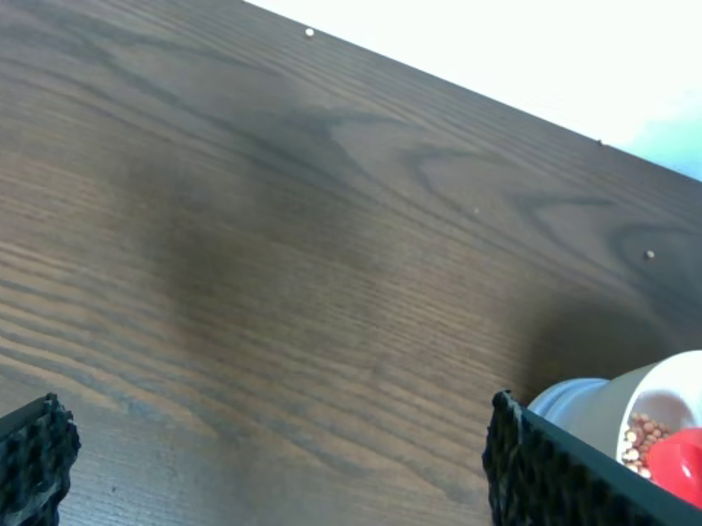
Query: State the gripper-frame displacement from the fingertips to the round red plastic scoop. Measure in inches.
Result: 9.4 right; 5.8 down; 4.8 forward
